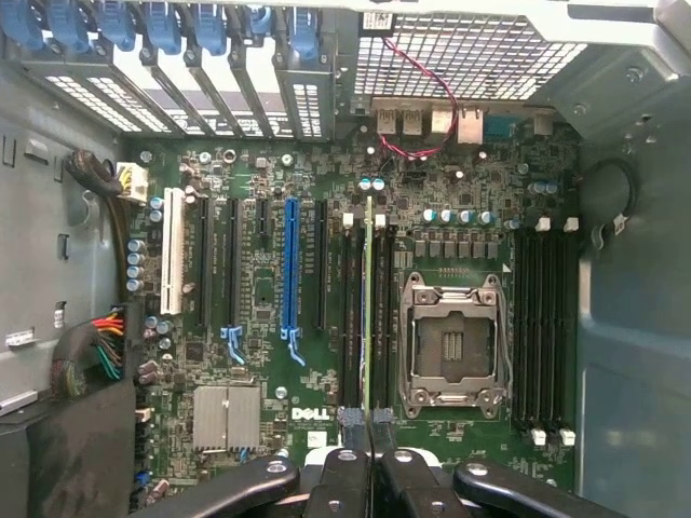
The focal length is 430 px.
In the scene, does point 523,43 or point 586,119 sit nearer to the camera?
point 523,43

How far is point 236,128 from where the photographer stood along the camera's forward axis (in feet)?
0.93

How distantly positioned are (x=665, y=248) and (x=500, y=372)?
0.423ft

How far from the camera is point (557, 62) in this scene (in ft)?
0.72

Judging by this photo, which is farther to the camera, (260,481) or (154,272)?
(154,272)

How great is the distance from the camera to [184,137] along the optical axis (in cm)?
30.0

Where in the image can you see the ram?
[369,303]

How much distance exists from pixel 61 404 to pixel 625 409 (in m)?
0.32

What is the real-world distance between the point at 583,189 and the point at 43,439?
0.35 metres

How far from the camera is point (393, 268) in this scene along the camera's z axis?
302mm

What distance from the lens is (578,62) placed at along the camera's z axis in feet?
0.71

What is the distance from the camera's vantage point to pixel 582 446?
29.6 cm

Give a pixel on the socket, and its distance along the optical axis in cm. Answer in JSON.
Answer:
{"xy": [452, 343], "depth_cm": 30.1}

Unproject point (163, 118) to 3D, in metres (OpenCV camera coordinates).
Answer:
(-0.114, -0.092, 0.265)

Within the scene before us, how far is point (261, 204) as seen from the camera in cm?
29.7

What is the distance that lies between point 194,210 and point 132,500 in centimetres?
20.2

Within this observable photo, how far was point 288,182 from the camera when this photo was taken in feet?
0.99

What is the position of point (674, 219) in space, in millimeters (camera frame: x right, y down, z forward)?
(176, -24, 224)

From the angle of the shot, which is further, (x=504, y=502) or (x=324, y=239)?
(x=324, y=239)
